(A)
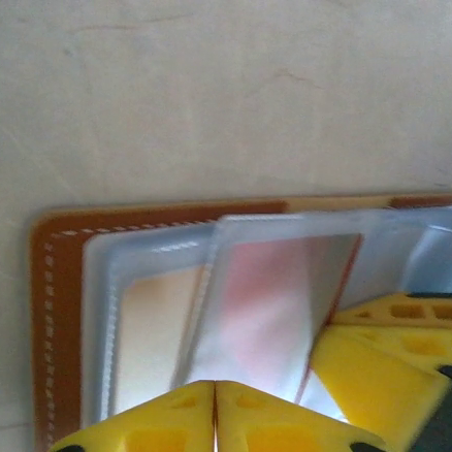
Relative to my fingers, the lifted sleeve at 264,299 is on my right.
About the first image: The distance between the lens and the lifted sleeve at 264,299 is 10.9 cm.
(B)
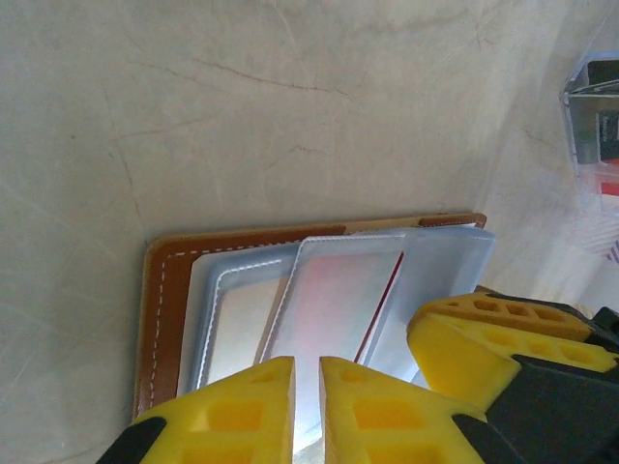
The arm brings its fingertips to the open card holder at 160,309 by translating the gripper 3.4 cm left, 1.9 cm up and 0.2 cm forward.
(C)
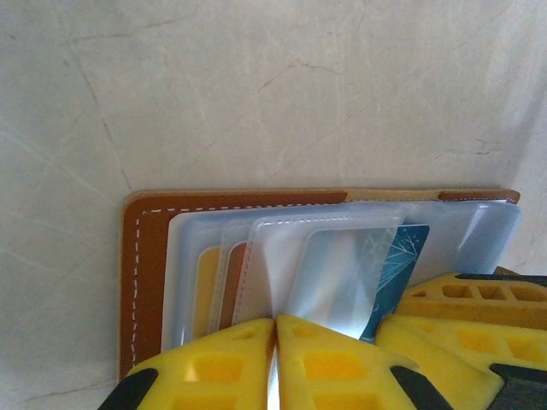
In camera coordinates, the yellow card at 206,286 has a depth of 8.1 cm.
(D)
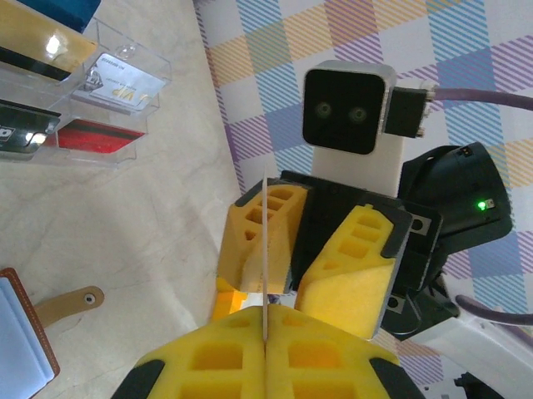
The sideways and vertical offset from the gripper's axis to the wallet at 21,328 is 18.9 cm left and 12.9 cm down.
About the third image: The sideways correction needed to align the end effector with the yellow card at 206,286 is 1.6 cm left.
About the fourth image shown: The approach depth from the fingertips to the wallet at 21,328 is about 11.6 cm.
